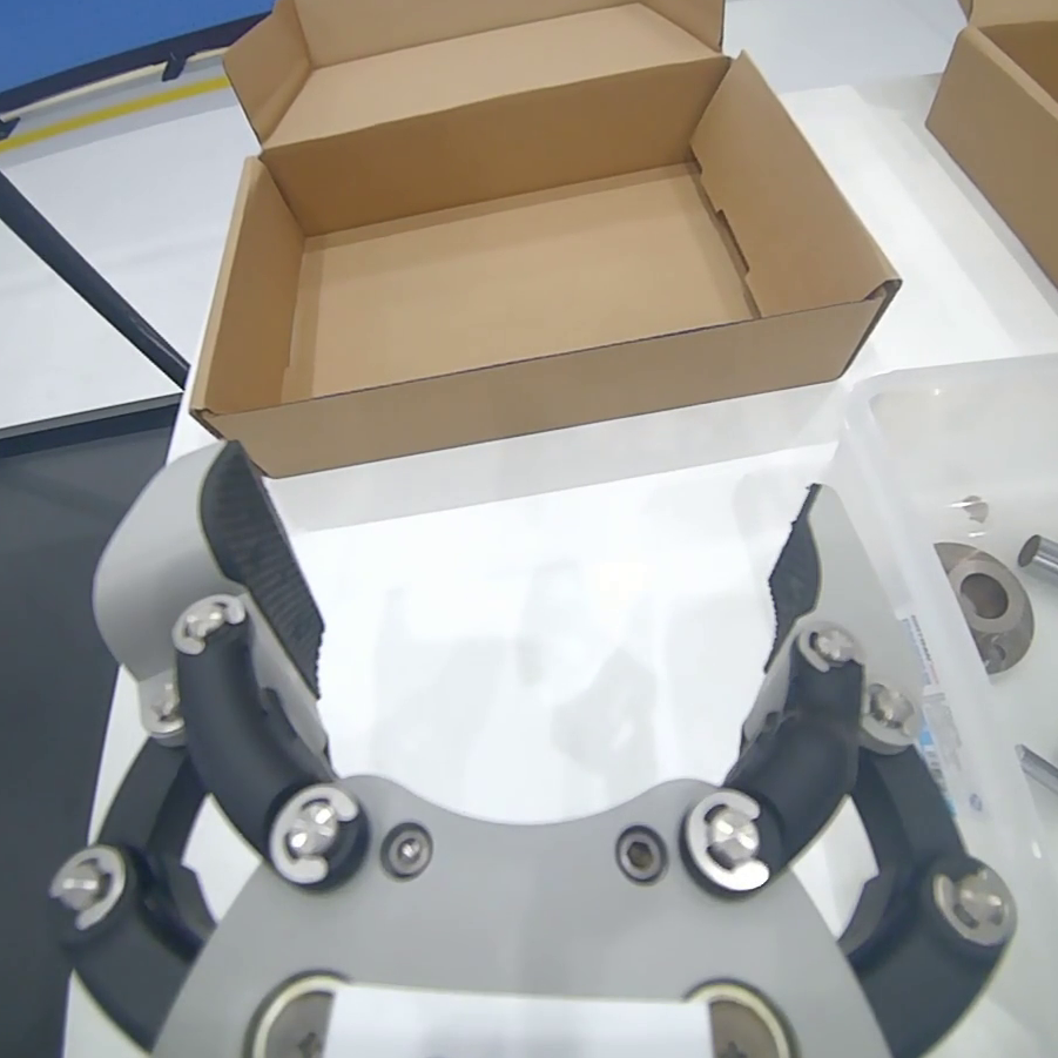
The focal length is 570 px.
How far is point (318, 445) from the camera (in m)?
0.29
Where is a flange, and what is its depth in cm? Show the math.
Position in the image: (989, 598)
Opposite edges: (971, 546), (1018, 661)
Span in the image = sqrt((1018 - 971)^2 + (661 - 546)^2) = 124 px
Physical span: about 4.8 cm
Distance from the camera = focal length * physical span / span in the image = 570 * 4.8 / 124 = 22.1 cm
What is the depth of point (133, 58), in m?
1.71
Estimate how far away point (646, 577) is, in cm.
26.1
